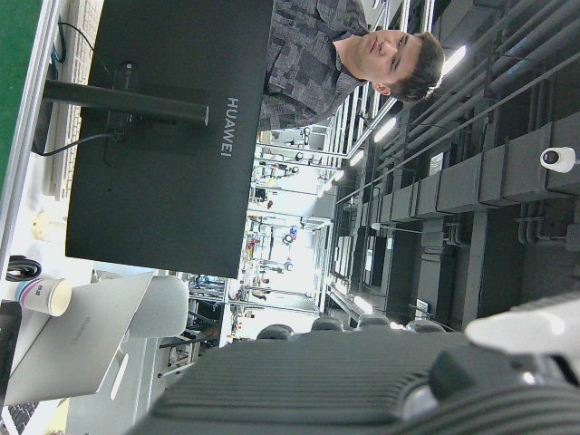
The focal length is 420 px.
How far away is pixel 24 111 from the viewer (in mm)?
339

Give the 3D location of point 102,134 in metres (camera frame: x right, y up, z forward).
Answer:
(-0.325, 0.149, 0.725)

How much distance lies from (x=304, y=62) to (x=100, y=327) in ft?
2.831

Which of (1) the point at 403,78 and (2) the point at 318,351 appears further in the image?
(1) the point at 403,78

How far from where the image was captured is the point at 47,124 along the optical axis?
0.768 metres

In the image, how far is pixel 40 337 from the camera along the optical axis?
2.785 ft

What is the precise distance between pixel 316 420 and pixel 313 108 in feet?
4.053

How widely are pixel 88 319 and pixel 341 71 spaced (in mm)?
924

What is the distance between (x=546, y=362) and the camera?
7.8cm

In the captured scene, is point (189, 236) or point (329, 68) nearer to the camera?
point (189, 236)

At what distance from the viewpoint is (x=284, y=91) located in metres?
1.210

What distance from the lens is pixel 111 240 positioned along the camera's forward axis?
2.436ft

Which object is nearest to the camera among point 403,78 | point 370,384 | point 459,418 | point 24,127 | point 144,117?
point 459,418

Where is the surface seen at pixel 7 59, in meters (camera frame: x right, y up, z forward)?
(-0.210, 0.120, 0.309)

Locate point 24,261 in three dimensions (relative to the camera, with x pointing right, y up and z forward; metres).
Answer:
(-0.465, -0.071, 0.729)

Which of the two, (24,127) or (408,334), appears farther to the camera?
(24,127)

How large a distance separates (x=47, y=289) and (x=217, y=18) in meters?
0.572

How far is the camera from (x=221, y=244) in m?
0.737

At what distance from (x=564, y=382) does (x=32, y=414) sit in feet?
3.387

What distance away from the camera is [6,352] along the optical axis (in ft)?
2.249

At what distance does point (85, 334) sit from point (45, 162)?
345mm

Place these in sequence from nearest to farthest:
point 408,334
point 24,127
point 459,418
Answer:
point 459,418, point 408,334, point 24,127

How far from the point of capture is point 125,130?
73.2 centimetres
